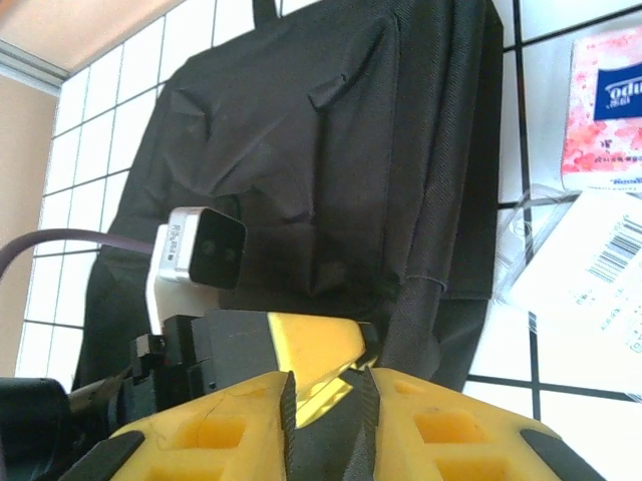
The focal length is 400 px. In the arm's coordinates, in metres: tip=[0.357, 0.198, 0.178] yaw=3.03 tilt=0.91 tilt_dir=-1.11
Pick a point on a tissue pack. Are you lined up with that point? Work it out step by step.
Tissue pack: at (606, 109)
Going straight down, the gripper lands at: (496, 363)
Gap right in the picture: about 0.072 m
Gap up in the picture: about 0.114 m
Picture right, in the arm's axes = (cos(yaw), sin(yaw)) = (cos(3.03), sin(3.03)) = (-0.994, 0.111)
Picture up, in the arm's axes = (-sin(yaw), cos(yaw)) = (-0.111, -0.994)
Move = gap right * picture right + gap up * picture up = 0.072 * (-0.994, 0.111) + 0.114 * (-0.111, -0.994) = (-0.084, -0.105) m
Target = tip + move = (0.357, 0.198) + (-0.084, -0.105) = (0.273, 0.093) m
Distance to move = sqrt((-0.084)^2 + (-0.105)^2) = 0.134 m
Lined up (within 0.02 m)? 0.134 >= 0.02, so no
